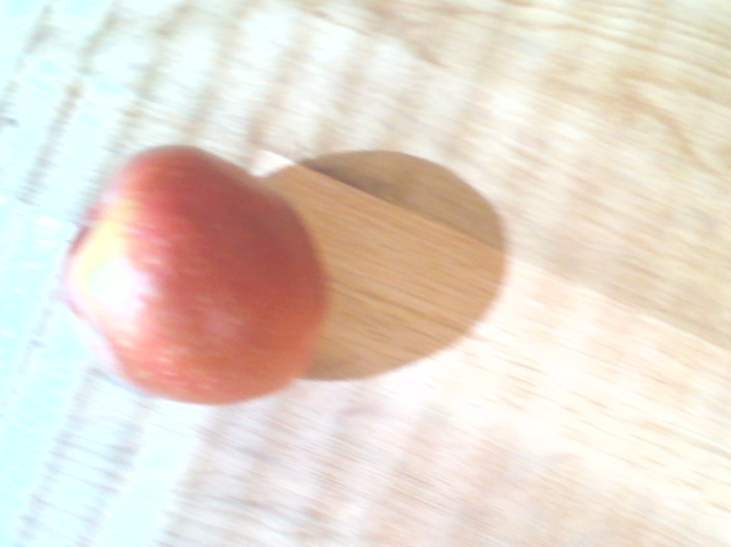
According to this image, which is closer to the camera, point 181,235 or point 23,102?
point 181,235

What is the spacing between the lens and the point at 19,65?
11.06 inches

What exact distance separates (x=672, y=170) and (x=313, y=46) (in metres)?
0.124

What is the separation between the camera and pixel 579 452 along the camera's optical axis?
24.4 centimetres

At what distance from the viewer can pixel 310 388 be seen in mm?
255

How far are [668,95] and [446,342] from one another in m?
0.106

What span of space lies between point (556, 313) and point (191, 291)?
0.116 metres

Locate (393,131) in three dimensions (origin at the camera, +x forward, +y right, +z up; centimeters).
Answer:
(26.3, 0.9, 4.7)

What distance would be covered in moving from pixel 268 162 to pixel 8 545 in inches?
5.84

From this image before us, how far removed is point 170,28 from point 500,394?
16.6 cm

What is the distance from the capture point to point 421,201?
0.849ft

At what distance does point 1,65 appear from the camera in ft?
0.923

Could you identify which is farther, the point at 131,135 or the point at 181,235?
the point at 131,135

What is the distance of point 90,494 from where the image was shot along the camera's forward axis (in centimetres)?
26.0

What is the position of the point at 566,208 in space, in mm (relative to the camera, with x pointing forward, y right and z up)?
(253, 64, 21)

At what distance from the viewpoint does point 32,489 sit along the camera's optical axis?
0.263m

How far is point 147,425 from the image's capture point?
26.0 centimetres

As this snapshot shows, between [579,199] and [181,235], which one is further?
[579,199]

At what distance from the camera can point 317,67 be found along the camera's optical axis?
0.269 meters

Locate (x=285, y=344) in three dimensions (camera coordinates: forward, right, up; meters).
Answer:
(0.210, -0.021, -0.019)

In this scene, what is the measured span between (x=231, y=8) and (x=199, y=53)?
1.9 cm
